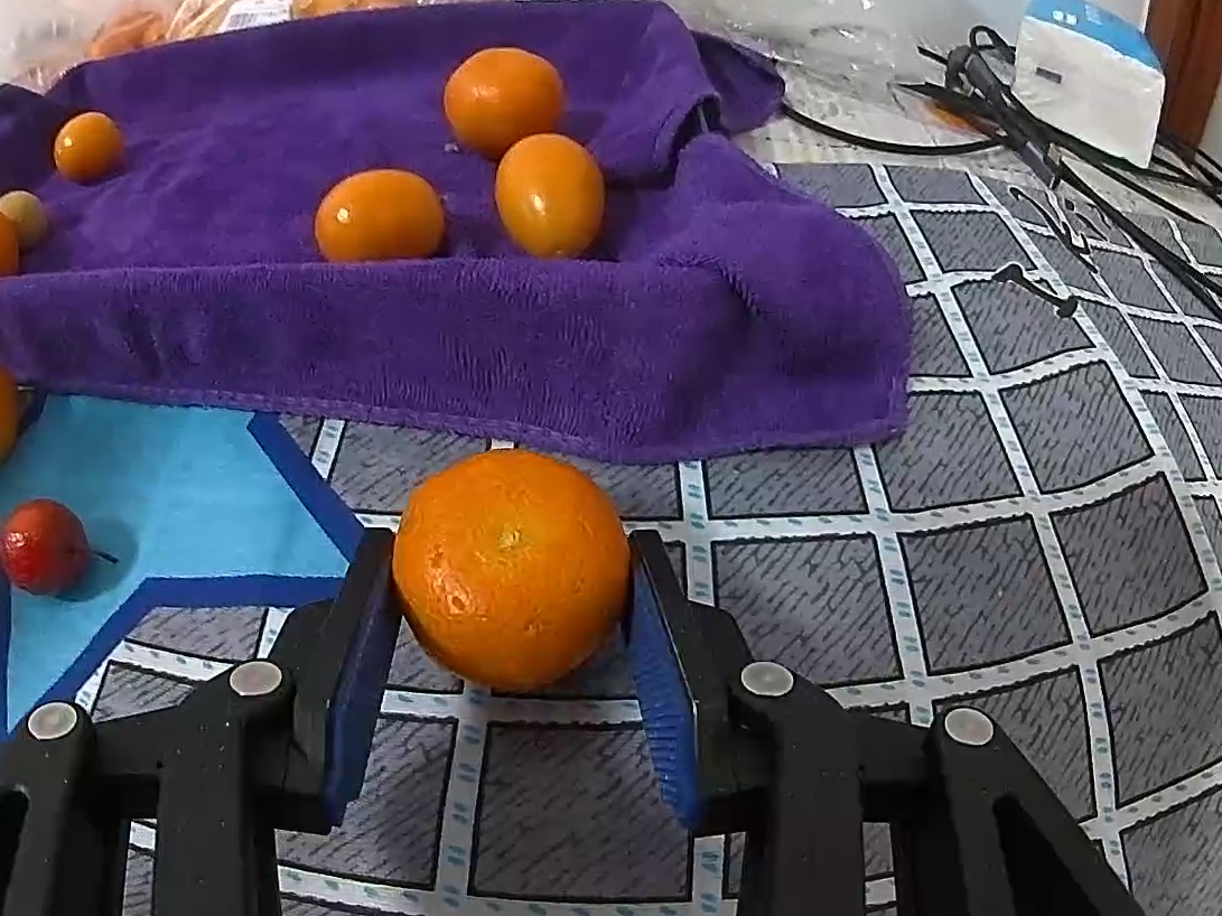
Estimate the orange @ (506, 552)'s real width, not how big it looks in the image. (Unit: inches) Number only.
1.4
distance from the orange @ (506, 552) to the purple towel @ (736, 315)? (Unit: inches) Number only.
2.9
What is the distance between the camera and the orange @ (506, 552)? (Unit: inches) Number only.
3.9
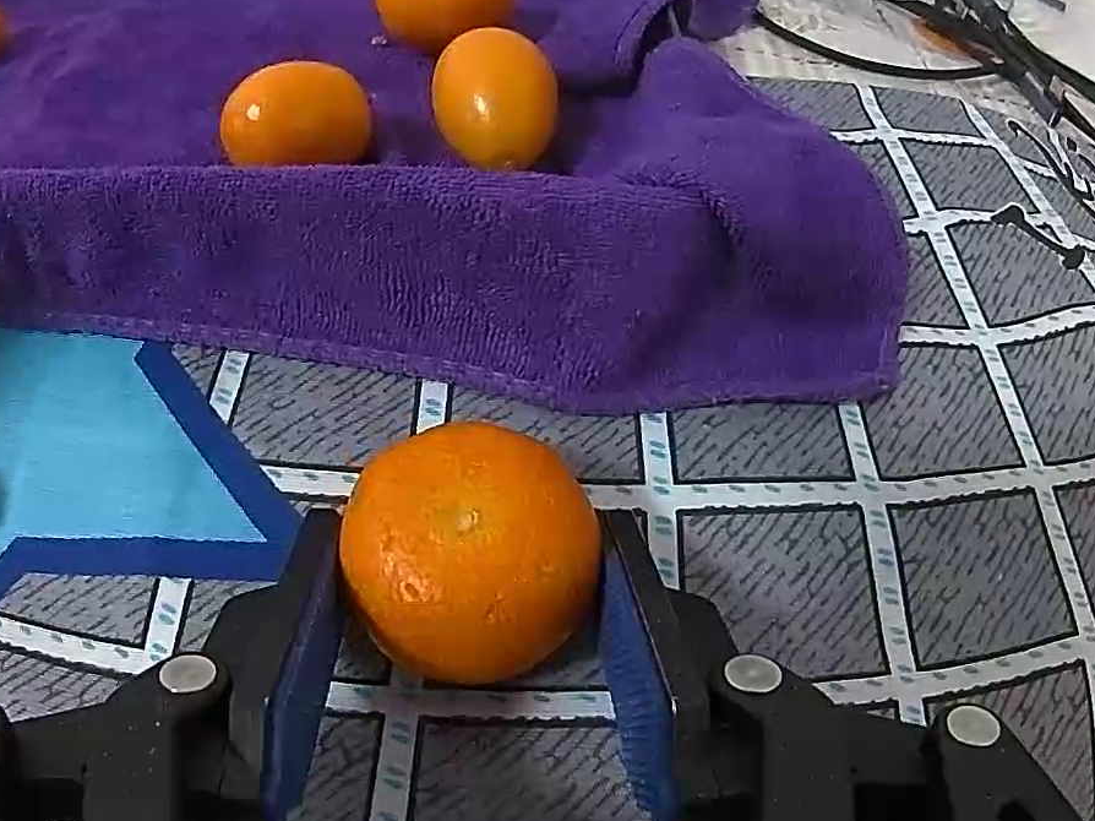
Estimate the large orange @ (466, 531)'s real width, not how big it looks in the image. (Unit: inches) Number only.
1.4
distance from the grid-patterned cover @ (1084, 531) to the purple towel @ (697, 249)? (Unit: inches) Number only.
4.1
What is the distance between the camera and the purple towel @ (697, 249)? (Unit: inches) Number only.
5.1
